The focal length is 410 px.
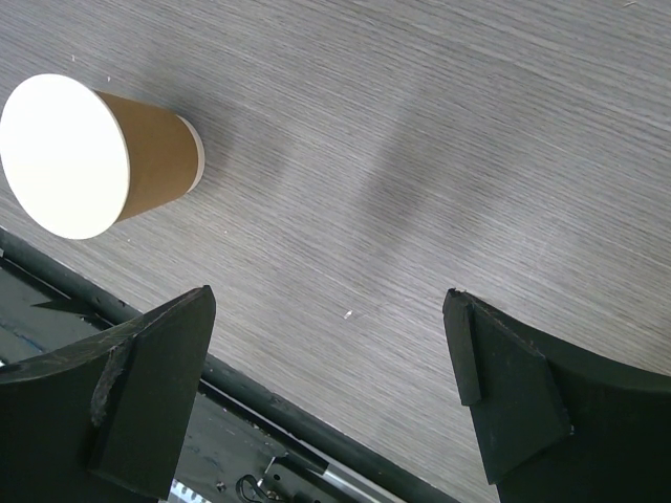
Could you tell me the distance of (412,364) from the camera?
29.3 centimetres

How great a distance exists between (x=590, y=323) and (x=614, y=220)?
0.065m

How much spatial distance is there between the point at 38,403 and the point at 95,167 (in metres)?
0.187

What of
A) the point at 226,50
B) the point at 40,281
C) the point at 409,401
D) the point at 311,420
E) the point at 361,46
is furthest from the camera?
the point at 40,281

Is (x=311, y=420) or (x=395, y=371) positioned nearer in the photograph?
(x=395, y=371)

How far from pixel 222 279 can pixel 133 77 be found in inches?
6.45

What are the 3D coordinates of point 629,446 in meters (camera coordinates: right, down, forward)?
(0.042, 0.028, 0.059)

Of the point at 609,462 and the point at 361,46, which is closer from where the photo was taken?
the point at 609,462

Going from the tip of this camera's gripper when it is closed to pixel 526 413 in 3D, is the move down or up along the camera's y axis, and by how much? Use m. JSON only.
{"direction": "down", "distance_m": 0.018}

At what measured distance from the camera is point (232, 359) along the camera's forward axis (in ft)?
1.111

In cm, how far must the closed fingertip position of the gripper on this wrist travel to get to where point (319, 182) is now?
14.5

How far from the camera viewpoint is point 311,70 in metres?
0.262

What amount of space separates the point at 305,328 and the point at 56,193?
18.2cm

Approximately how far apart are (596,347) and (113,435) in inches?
10.63

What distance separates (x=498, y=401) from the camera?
10.6 centimetres

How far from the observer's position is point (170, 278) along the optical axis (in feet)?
1.103

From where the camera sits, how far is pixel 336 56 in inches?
10.06

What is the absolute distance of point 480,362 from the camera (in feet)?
0.393

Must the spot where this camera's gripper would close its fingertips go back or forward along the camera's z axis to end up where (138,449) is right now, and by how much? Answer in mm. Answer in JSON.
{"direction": "back", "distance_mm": 54}

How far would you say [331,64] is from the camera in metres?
0.258

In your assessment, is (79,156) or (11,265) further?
(11,265)

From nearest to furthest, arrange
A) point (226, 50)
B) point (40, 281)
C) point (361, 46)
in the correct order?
point (361, 46) < point (226, 50) < point (40, 281)

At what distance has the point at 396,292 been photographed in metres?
0.283

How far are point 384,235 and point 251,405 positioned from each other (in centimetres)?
20.4

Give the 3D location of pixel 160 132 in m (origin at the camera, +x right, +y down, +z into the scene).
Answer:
(-0.107, -0.072, 0.247)

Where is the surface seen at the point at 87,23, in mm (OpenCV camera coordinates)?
(-184, -168, 299)

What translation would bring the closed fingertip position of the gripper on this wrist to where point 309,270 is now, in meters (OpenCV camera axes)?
(-0.017, -0.004, 0.149)
